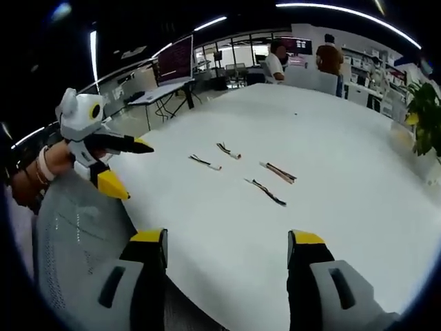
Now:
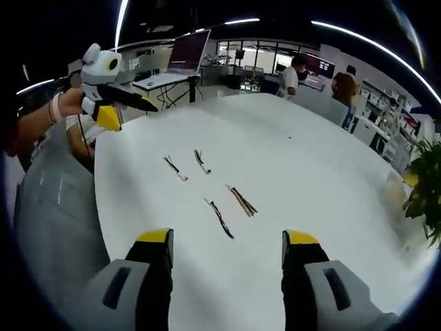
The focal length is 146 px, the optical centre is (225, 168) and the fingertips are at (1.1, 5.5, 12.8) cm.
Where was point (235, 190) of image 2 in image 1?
[270, 165]
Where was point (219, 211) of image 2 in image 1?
[263, 186]
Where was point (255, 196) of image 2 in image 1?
[290, 165]
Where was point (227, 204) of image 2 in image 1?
[268, 178]
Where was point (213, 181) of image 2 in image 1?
[246, 163]
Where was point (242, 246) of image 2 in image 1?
[295, 209]
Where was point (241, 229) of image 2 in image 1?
[289, 196]
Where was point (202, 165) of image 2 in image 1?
[230, 153]
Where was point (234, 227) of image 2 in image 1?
[282, 196]
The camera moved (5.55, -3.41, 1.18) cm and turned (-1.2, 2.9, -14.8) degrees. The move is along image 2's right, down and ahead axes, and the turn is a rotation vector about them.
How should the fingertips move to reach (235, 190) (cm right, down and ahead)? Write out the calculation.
In image 1: (270, 165)
Lens distortion: small
Corrected for the turn = (270, 165) rotated by (1.2, -2.9, 14.8) degrees = (262, 173)
Shift in x = 262 - 235 = 27 px
Pixels from centre = 262 - 225 = 37 px
Depth = (focal length × move right - pixels from centre × move ahead) / shift = (146 × 5.55 - 37 × 1.18) / 27 = (810.3 - 43.66) / 27 = 766.64 / 27 = 28.4 cm
Right of the camera = (x - centre x) × depth / focal length = (235 - 225) × 28.4 / 146 = 1.9 cm
Down from the camera = (y - centre y) × depth / focal length = (190 - 168) × 28.4 / 146 = 4.3 cm
From the fingertips = (right, down, depth) - fingertips = (1.9, 4.3, 28.4) - (1.1, 5.5, 12.8) = (0.8, -1.2, 15.6) cm
Between the fingers? no
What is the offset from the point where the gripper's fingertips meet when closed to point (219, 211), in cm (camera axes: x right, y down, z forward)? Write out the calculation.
In image 1: (263, 186)
Lens distortion: small
Corrected for the turn = (263, 186) rotated by (1.2, -2.9, 14.8) degrees = (250, 191)
Shift in x = 250 - 219 = 31 px
Pixels from centre = 250 - 225 = 25 px
Depth = (focal length × move right - pixels from centre × move ahead) / shift = (146 × 5.55 - 25 × 1.18) / 31 = (810.3 - 29.5) / 31 = 780.8 / 31 = 25.2 cm
Right of the camera ≈ -1.1 cm
Down from the camera ≈ 7.7 cm
From the fingertips = (right, down, depth) - fingertips = (-1.1, 7.7, 25.2) - (1.1, 5.5, 12.8) = (-2.2, 2.2, 12.4) cm
Between the fingers? no
